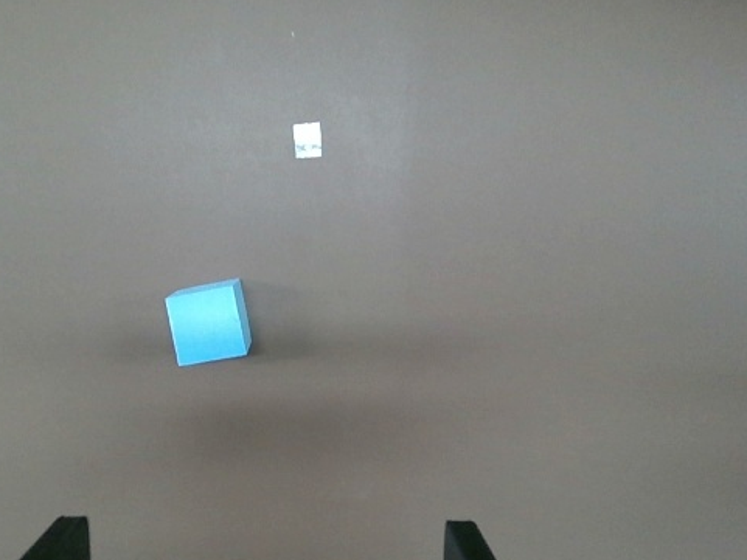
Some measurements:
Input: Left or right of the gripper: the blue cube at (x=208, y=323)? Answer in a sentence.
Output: The lateral correction needed for the blue cube at (x=208, y=323) is to the left.
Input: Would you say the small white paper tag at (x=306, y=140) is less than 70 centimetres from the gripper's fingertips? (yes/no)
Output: Yes.
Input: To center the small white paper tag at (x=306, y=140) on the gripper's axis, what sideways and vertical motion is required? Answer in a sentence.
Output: It's 0.9 centimetres to the right and 17.6 centimetres up in the gripper's frame.
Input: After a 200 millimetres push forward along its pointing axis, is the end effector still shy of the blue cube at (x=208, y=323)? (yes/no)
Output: Yes.
